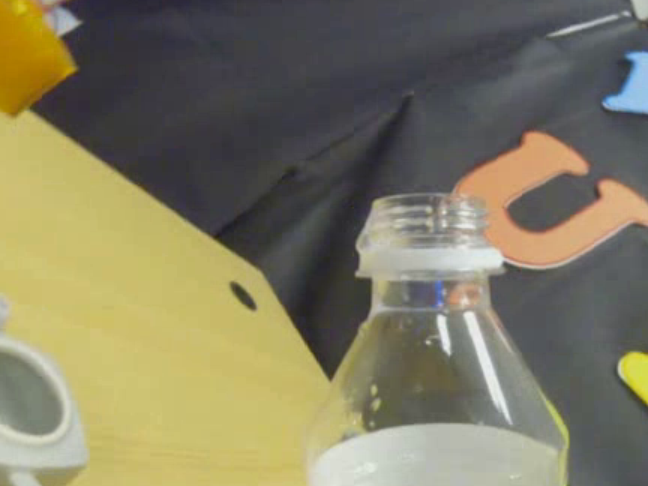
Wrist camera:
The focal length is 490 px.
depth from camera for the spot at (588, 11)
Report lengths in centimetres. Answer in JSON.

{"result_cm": 130.9}

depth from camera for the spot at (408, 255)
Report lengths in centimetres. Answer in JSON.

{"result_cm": 9.5}

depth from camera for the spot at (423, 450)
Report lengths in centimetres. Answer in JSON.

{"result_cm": 8.0}

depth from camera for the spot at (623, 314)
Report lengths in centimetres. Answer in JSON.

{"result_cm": 59.4}

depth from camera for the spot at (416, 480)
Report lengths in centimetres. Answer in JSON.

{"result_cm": 7.7}

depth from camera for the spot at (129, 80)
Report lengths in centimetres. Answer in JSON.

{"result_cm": 83.9}

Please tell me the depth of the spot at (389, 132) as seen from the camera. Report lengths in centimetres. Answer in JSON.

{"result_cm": 117.7}

